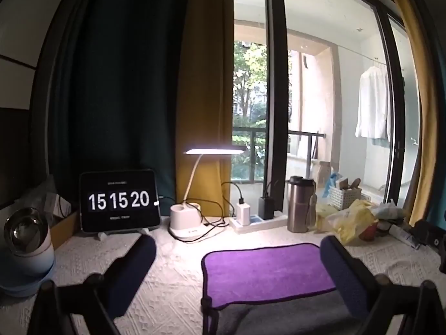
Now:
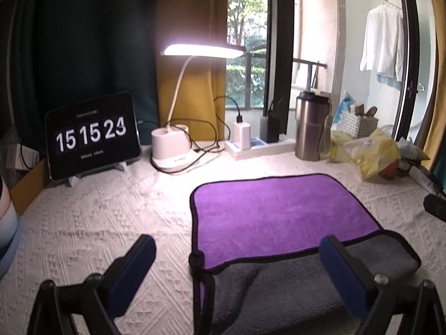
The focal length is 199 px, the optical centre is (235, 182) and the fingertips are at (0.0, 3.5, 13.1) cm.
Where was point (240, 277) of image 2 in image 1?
[236, 312]
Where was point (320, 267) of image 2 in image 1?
[295, 309]
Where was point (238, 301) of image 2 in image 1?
[234, 326]
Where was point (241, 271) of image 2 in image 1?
[237, 308]
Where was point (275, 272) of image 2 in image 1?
[261, 311]
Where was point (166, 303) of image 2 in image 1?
[183, 328]
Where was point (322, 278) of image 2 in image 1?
[296, 315]
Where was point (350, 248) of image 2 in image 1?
[321, 296]
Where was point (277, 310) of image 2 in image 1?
[261, 332]
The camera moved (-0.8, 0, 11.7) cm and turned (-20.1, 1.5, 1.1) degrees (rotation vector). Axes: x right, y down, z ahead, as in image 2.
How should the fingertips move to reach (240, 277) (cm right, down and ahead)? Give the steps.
Same point in image 1: (236, 312)
Lens distortion: too large to triangulate
Estimated depth ≈ 18.8 cm
Right of the camera ≈ 0.5 cm
Down from the camera ≈ 9.8 cm
From the fingertips = (right, down, depth) - fingertips = (0.5, 9.8, 18.8) - (0.0, 3.5, 13.1) = (0.5, 6.3, 5.7) cm
Would the fingertips close on that exact spot? no
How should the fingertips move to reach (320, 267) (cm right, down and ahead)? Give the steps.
Same point in image 1: (295, 309)
Lens distortion: too large to triangulate
Estimated depth ≈ 20.5 cm
Right of the camera ≈ 10.0 cm
Down from the camera ≈ 10.1 cm
From the fingertips = (right, down, depth) - fingertips = (10.0, 10.1, 20.5) - (0.0, 3.5, 13.1) = (10.0, 6.6, 7.4) cm
Would the fingertips close on that exact spot? no
